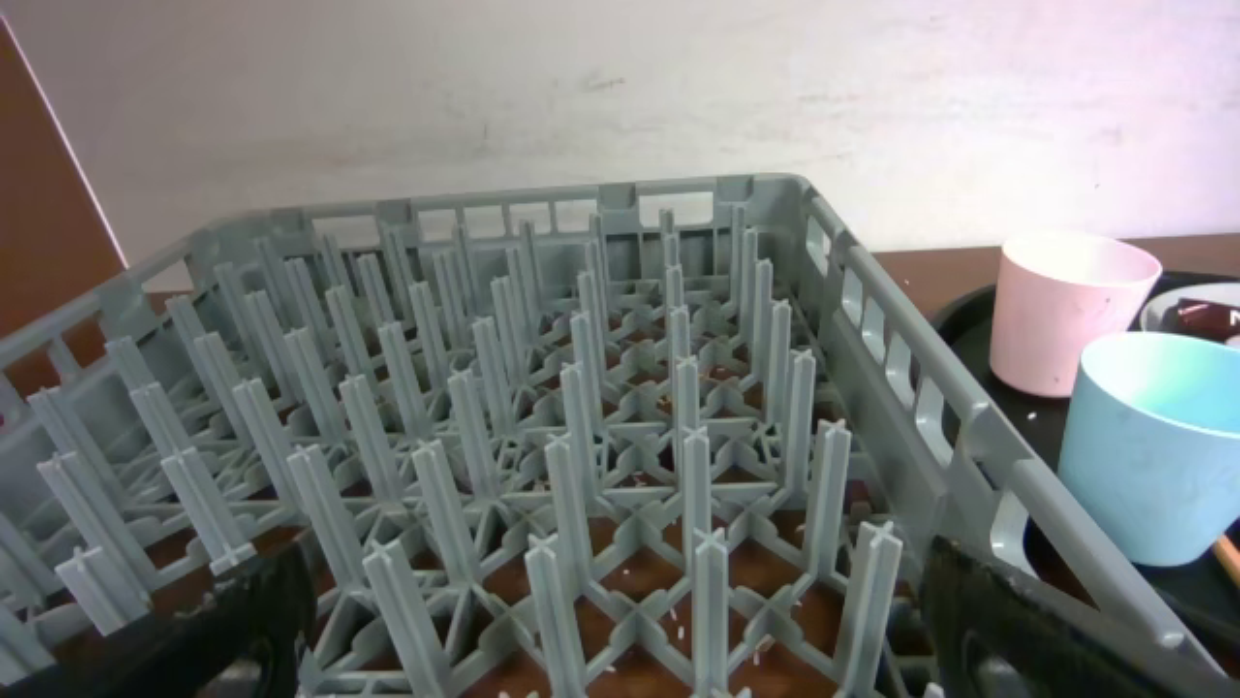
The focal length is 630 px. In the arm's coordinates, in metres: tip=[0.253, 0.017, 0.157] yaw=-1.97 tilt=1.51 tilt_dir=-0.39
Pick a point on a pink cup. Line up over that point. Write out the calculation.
Pink cup: pixel (1113, 270)
Going straight down, the gripper lands: below the picture
Error right in the picture ~ 0.283 m
Error up in the picture ~ 0.276 m
Picture right, in the arm's axes = (cos(yaw), sin(yaw)) = (cos(-1.97), sin(-1.97)) = (-0.389, -0.921)
Picture up, in the arm's axes = (-sin(yaw), cos(yaw)) = (0.921, -0.389)
Move = error right * picture right + error up * picture up = 0.283 * (-0.389, -0.921) + 0.276 * (0.921, -0.389) = (0.144, -0.368) m
Goal = tip + move = (0.253, 0.017) + (0.144, -0.368) = (0.397, -0.351) m
Distance to move = sqrt(0.144**2 + (-0.368)**2) = 0.395 m
Already lined up (within 0.02 m)? 0.395 >= 0.02, so no
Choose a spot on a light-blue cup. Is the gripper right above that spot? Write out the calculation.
Light-blue cup: pixel (1151, 437)
Going straight down, the gripper lands: below the picture
Error right in the picture ~ 0.201 m
Error up in the picture ~ 0.128 m
Picture right, in the arm's axes = (cos(yaw), sin(yaw)) = (cos(-1.97), sin(-1.97)) = (-0.389, -0.921)
Picture up, in the arm's axes = (-sin(yaw), cos(yaw)) = (0.921, -0.389)
Move = error right * picture right + error up * picture up = 0.201 * (-0.389, -0.921) + 0.128 * (0.921, -0.389) = (0.040, -0.235) m
Goal = tip + move = (0.253, 0.017) + (0.040, -0.235) = (0.293, -0.218) m
Distance to move = sqrt(0.040**2 + (-0.235)**2) = 0.238 m
Lined up (within 0.02 m)? 0.238 >= 0.02, so no
